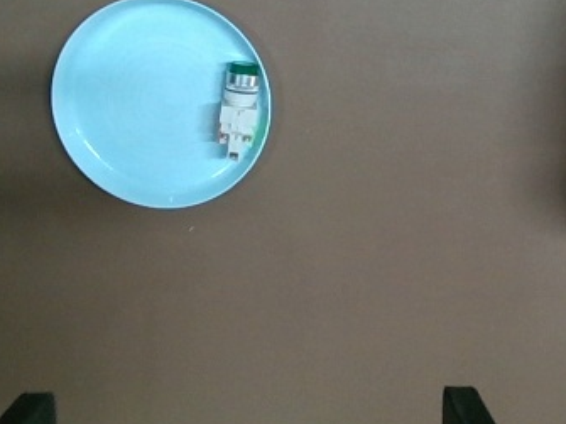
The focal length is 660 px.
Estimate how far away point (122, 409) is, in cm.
66.6
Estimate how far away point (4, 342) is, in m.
0.638
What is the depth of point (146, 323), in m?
0.636
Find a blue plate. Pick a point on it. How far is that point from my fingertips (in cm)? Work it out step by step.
Where the fingertips would meet: at (253, 404), depth: about 16.4 cm
Blue plate: at (141, 70), depth: about 55.9 cm
Forward = object depth - fingertip depth = 55.9 - 16.4 = 39.5 cm
Right of the fingertips: about -12.0 cm
Down from the fingertips: about -13.7 cm
Total distance = sqrt(forward^2 + right^2 + down^2) = sqrt(39.5^2 + (-12.0)^2 + (-13.7)^2) = 43.5 cm
